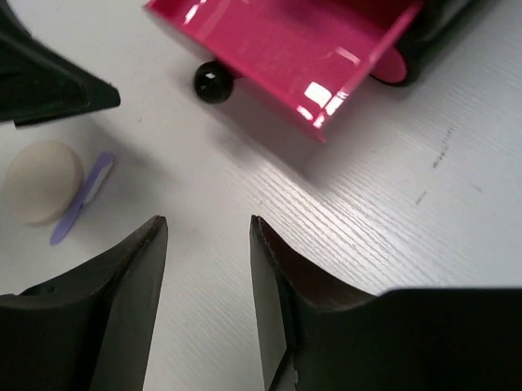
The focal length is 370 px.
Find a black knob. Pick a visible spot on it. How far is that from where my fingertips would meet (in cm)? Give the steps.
Where the fingertips would meet: pixel (207, 225), depth ≈ 14.9 cm
Black knob: pixel (214, 80), depth ≈ 25.3 cm
Forward = object depth - fingertip depth = 25.3 - 14.9 = 10.4 cm
Right of the fingertips ≈ 0.0 cm
Down from the fingertips ≈ -8.8 cm
Straight-line distance = √(forward² + right² + down²) = √(10.4² + 0.0² + (-8.8)²) = 13.6 cm
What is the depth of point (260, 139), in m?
0.327
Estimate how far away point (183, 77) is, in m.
0.368
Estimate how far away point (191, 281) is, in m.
0.309
